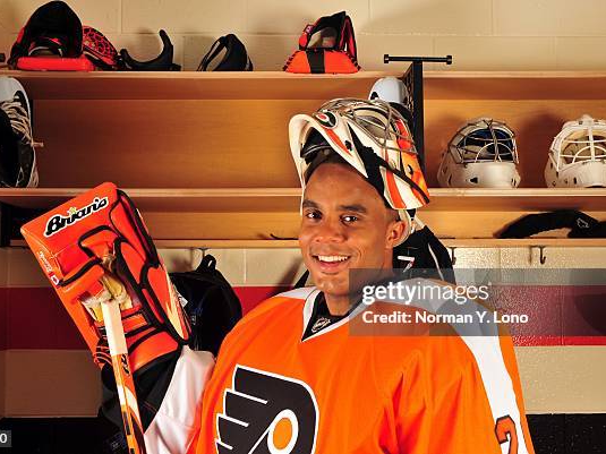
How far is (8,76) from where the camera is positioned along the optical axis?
2.08 meters

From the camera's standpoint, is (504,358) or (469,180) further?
(469,180)

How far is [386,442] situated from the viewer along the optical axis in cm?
124

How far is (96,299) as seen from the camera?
1473 mm

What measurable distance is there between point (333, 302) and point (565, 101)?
53.4 inches

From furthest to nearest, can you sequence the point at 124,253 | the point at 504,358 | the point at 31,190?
1. the point at 31,190
2. the point at 124,253
3. the point at 504,358

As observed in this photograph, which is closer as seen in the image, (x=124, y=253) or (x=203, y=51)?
(x=124, y=253)

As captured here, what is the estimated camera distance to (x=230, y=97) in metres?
2.38

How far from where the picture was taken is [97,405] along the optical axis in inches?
93.0

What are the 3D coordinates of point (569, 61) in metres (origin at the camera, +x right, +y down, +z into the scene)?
(0.81, -0.51, 2.46)

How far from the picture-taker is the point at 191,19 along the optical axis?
2.43 m

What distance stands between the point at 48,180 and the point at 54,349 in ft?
1.65

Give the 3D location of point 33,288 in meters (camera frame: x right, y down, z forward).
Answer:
(-0.80, 0.18, 2.36)

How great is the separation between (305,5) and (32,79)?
2.77 ft

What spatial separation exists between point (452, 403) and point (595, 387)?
140 cm

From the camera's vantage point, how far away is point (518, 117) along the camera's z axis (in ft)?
7.98

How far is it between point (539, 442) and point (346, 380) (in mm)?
1308

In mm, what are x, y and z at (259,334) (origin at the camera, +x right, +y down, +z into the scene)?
(-80, 201, 1494)

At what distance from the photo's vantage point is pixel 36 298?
7.75ft

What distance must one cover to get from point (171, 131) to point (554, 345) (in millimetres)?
1317

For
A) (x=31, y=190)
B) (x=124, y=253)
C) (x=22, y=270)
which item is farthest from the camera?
(x=22, y=270)

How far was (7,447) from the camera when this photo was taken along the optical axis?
89.2 inches

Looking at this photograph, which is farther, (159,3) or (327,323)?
(159,3)
